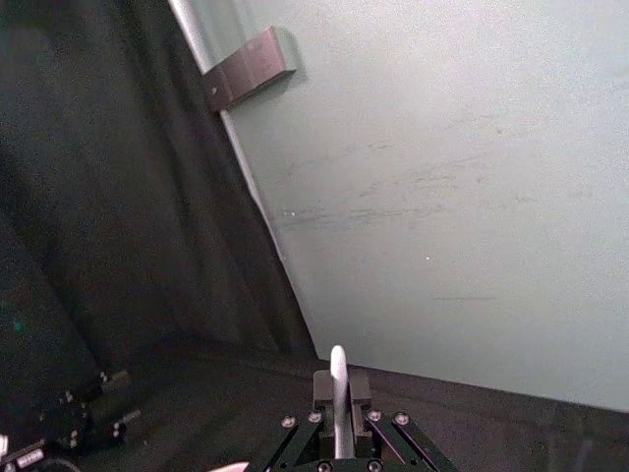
Q: Tell me whether the point at (x=412, y=199) is closer to the camera than the point at (x=568, y=432). True or false?
A: false
Q: Distance from camera to the point at (x=209, y=154) minus distance to the point at (x=479, y=389): what is it in cm? Leave out the unit.
A: 52.6
Q: what depth is the point at (x=481, y=58) at
Answer in cm. Leave out the unit.
A: 58.7
